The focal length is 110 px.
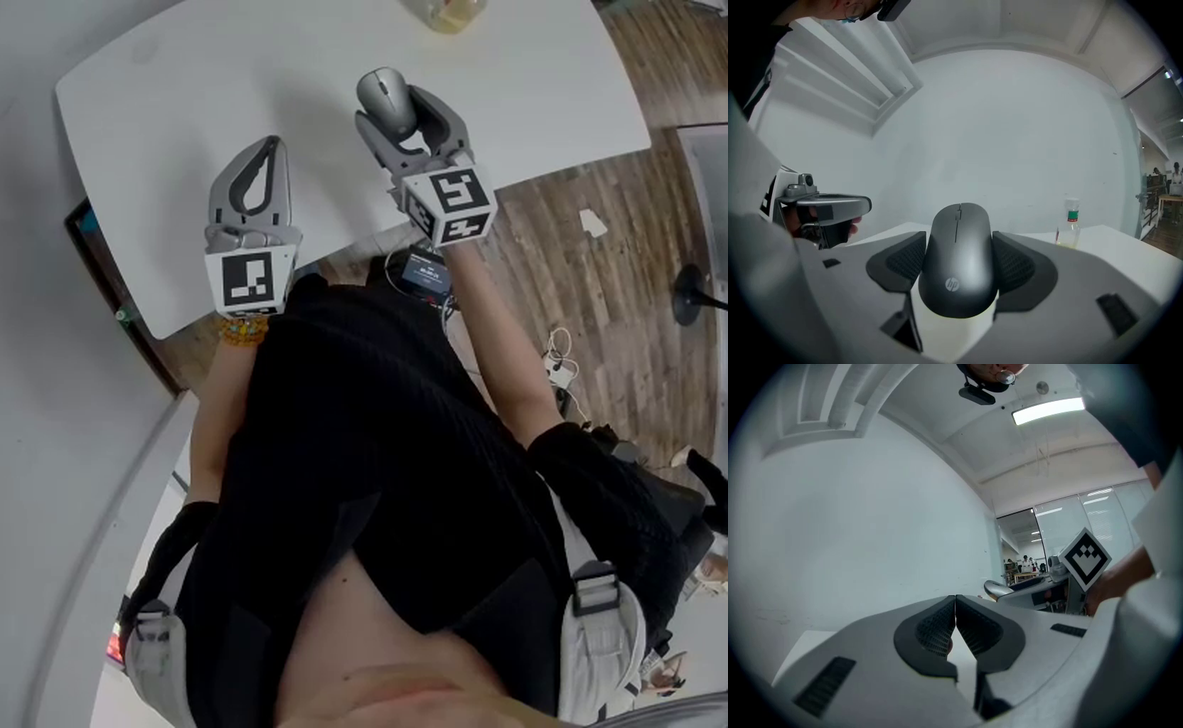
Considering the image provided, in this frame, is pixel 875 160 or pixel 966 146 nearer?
pixel 966 146

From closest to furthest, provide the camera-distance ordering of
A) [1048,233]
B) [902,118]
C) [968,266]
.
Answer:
[968,266] < [1048,233] < [902,118]

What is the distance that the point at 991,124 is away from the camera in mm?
604

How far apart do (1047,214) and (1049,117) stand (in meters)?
0.634

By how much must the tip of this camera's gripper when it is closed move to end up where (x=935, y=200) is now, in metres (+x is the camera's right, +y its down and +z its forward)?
(-0.133, 0.076, 0.565)

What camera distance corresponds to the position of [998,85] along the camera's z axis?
1.930 ft

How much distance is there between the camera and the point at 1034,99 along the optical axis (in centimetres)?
53.8

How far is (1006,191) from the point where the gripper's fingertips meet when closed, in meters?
0.565

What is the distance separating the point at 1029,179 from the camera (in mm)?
560

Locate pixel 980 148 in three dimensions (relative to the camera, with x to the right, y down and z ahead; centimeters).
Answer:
(13.7, -18.6, 62.0)

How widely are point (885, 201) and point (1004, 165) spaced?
0.892 meters

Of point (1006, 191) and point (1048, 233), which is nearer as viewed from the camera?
point (1048, 233)

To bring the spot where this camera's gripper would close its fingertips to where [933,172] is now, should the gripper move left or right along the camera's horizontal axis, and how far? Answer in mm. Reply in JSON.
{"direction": "left", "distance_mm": 141}

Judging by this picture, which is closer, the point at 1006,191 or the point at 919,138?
the point at 1006,191

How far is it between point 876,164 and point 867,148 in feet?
0.538

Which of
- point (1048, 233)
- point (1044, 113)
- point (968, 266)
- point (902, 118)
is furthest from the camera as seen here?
point (902, 118)

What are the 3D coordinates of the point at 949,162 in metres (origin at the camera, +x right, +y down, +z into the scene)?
(-0.047, -0.113, 0.654)

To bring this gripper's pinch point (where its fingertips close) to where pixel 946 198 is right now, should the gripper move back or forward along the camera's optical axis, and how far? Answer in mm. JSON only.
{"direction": "forward", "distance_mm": 552}

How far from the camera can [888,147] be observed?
0.739m

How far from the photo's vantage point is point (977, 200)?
623 mm

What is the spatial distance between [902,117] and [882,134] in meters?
0.225

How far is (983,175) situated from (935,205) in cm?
35.5

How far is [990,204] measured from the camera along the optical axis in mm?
607

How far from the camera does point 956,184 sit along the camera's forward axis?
2.128 feet

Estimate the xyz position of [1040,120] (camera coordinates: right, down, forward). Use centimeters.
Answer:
(53.7, -38.4, 53.6)

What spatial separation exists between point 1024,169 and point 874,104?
1.224 m

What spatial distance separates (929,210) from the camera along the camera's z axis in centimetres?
68.0
